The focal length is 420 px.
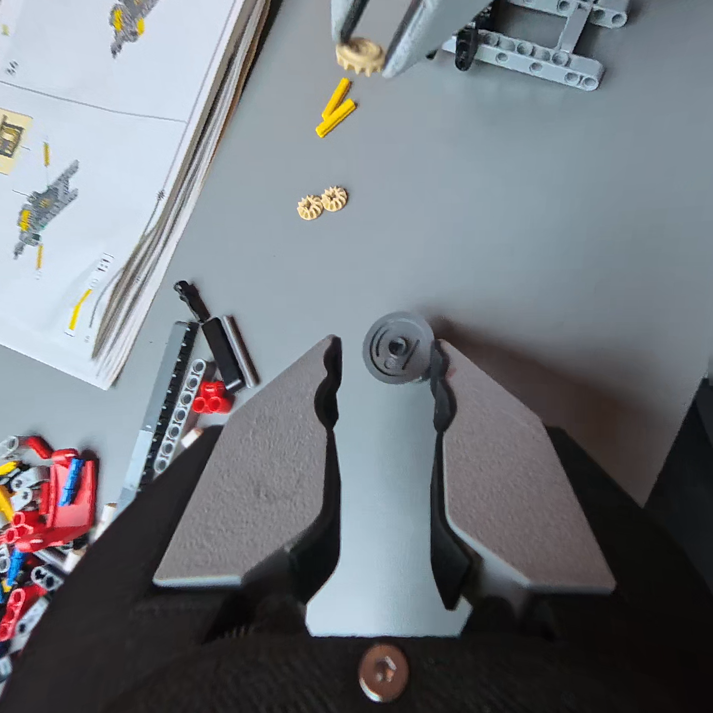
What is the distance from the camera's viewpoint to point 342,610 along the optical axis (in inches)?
6.46

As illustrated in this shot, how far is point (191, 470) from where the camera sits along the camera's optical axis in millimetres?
84

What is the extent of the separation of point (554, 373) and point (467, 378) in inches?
2.92

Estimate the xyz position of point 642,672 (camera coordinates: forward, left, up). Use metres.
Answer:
(0.048, -0.037, -0.041)

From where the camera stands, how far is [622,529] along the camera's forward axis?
6.6 cm

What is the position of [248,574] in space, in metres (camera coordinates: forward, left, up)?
(0.064, 0.016, -0.034)

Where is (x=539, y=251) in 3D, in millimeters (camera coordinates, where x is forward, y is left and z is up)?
(175, -79, 43)

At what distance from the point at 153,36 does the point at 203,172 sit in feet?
0.31

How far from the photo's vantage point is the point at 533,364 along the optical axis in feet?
0.54

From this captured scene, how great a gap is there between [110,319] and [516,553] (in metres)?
0.23

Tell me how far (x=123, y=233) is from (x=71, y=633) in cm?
22.3

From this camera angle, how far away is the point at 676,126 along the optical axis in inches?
6.69

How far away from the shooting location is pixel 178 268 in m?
0.23

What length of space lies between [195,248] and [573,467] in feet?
0.70

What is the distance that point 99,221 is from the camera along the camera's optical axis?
24.7 centimetres

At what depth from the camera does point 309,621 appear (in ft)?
0.55

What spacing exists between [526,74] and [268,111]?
0.434 ft

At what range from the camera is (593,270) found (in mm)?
166
